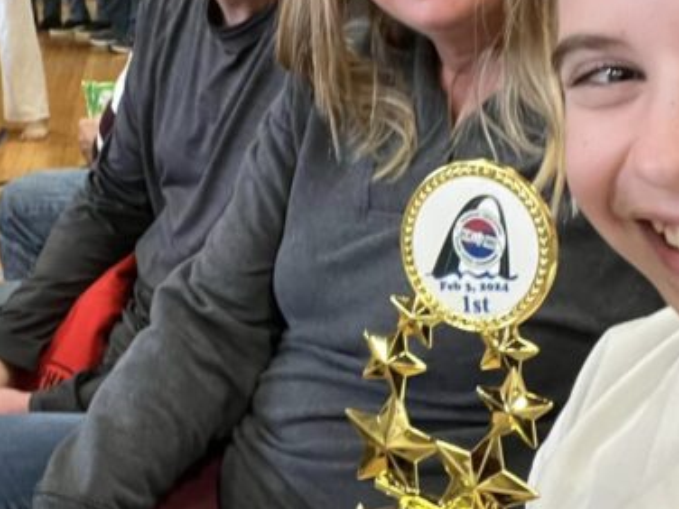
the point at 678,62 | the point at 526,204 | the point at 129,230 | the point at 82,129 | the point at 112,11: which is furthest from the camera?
the point at 112,11

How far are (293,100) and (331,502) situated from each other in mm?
443

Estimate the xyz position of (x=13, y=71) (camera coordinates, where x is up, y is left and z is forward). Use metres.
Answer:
(0.78, 1.38, 4.64)

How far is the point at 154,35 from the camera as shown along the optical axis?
1678mm

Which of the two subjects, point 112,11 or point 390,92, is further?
point 112,11

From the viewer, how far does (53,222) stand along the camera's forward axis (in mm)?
2028

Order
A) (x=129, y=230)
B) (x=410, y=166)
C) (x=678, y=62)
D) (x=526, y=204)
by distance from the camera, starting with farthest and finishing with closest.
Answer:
(x=129, y=230)
(x=410, y=166)
(x=526, y=204)
(x=678, y=62)

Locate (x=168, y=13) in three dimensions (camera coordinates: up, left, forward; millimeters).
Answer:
(377, 266, 1683)

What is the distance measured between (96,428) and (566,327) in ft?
1.69

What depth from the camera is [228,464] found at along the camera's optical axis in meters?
1.23

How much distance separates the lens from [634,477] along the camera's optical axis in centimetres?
79

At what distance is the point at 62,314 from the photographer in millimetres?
1668

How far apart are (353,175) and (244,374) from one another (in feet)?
0.90

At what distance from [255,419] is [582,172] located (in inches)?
26.7

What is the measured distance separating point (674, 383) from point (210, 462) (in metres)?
0.63

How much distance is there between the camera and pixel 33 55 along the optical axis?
470cm

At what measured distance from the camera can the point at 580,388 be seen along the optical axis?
90 centimetres

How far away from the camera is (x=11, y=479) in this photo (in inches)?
47.1

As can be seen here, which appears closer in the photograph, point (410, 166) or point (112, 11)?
point (410, 166)

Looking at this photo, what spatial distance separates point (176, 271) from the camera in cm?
134

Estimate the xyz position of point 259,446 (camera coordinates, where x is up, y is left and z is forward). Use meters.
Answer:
(-0.21, 0.09, 1.20)

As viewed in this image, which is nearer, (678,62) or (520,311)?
(678,62)

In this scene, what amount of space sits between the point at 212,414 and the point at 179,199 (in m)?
0.44
